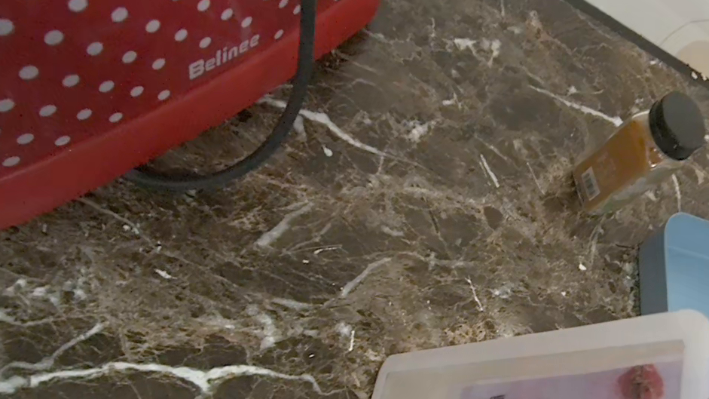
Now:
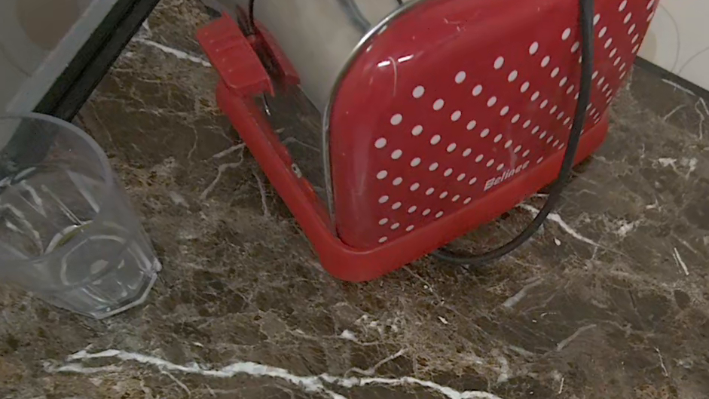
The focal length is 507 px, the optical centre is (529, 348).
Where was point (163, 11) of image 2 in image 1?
out of view
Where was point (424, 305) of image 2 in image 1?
[128, 255]
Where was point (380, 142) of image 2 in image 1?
out of view
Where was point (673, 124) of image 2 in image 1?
out of view
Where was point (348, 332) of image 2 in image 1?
out of view
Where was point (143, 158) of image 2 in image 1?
out of view
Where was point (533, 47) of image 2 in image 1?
out of view
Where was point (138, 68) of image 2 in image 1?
out of view
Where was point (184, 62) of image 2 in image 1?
out of view
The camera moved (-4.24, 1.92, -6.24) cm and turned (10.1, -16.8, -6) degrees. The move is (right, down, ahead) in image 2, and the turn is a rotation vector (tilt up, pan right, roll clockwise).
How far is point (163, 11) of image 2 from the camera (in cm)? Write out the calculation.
Same point in image 1: out of view, so can't triangulate
Depth by eye ≈ 39.9 cm
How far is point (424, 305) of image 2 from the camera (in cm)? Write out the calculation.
Same point in image 1: (128, 255)
Lens distortion: small
With the camera's turn undone = (128, 255) rotated by (-10.1, 16.8, 6) degrees = (339, 326)
Parallax in x = 339 - 424 = -85 px
Pixels from centre = 339 - 529 = -190 px
Depth = (focal length * move right - pixels from centre * move ahead) / parallax = (507 * (-4.24) - (-190) * (-6.24)) / (-85) = (-2149.68 - 1185.6) / (-85) = -3335.28 / (-85) = 39.2 cm
